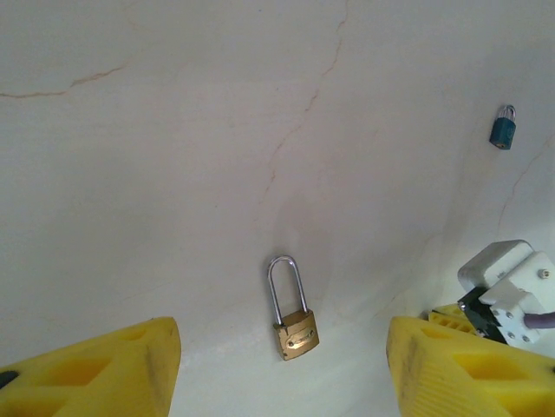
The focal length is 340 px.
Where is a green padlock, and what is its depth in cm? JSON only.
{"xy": [502, 129], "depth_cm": 32.7}
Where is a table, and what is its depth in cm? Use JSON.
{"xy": [130, 174], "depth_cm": 18.7}
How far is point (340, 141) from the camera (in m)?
0.250
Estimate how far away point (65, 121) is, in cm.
17.0
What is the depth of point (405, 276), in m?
0.295
